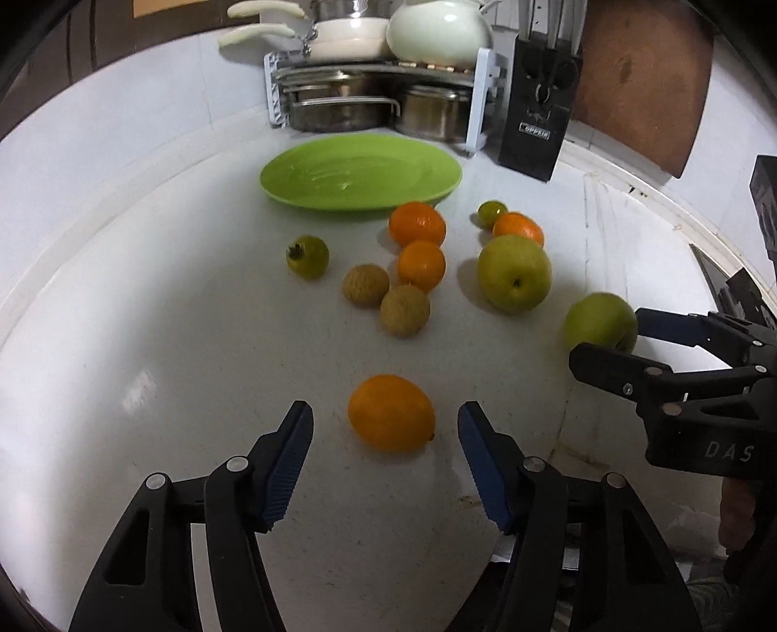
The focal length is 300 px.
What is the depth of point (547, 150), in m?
0.307
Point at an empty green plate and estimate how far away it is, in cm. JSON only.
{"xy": [361, 171], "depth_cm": 30.6}
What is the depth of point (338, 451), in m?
0.133
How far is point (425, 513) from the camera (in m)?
0.116
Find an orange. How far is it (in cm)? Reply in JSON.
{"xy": [391, 413], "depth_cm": 11.6}
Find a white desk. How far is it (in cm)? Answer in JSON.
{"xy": [145, 389], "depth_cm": 14.3}
